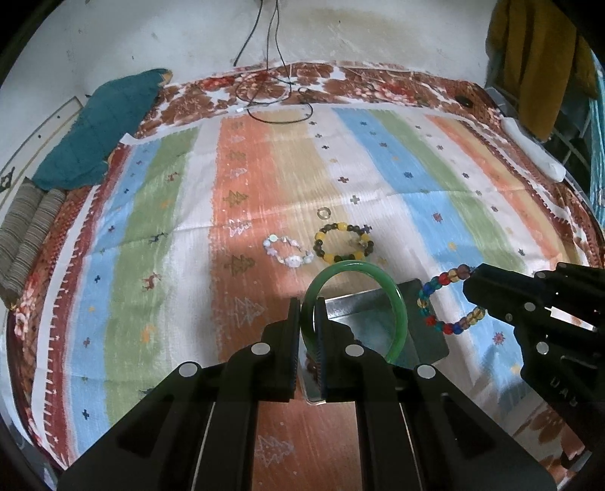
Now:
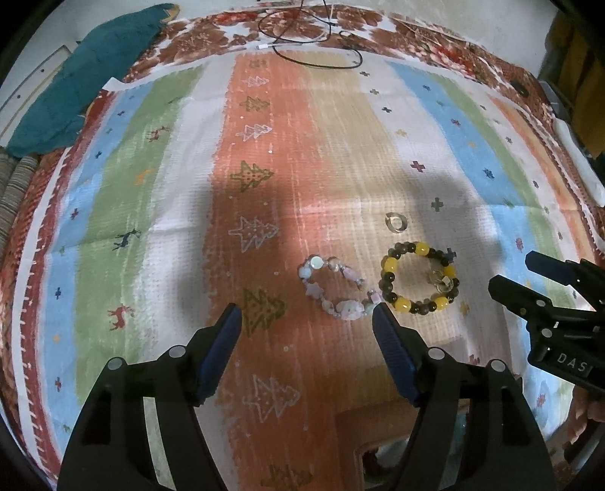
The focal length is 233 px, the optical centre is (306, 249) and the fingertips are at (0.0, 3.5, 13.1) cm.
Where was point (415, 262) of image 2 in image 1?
[338, 234]
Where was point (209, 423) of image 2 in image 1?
[206, 331]
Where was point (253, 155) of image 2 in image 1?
[236, 187]
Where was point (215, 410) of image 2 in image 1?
[210, 323]
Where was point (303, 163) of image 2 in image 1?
[266, 189]
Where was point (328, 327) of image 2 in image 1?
[280, 270]
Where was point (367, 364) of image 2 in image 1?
[305, 289]
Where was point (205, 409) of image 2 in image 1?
[203, 323]
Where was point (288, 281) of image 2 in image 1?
[257, 249]
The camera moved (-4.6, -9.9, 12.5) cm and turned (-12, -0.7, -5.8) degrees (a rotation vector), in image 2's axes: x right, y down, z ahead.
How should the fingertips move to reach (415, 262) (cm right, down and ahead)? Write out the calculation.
Match in image 1: (338, 234)
Lens distortion: small
Without the rotation = (338, 234) rotated by (12, 0.7, 5.8) degrees = (346, 187)
Parallax in y = 187 − 262 = -75 px
Pixels from centre = 187 − 249 = -62 px
Depth = (focal length × move down − pixels from centre × move ahead) / parallax = (233 × (-9.9) − (-62) × 12.5) / (-75) = (-2306.7 − (-775)) / (-75) = -1531.7 / (-75) = 20.4 cm
Right of the camera ≈ 10.3 cm
Down from the camera ≈ 1.3 cm
Offset = (right, down, depth) − fingertips = (10.3, 1.3, 20.4) − (0.0, 3.5, 13.1) = (10.3, -2.2, 7.3) cm
Between the fingers? no
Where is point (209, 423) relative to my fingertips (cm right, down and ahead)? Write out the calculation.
Match in image 1: (206, 331)
Lens distortion: too large to triangulate
Estimated depth ≈ 13.2 cm
Right of the camera ≈ -7.6 cm
Down from the camera ≈ 13.6 cm
Offset = (right, down, depth) − fingertips = (-7.6, 13.6, 13.2) − (0.0, 3.5, 13.1) = (-7.6, 10.1, 0.1) cm
Between the fingers? no
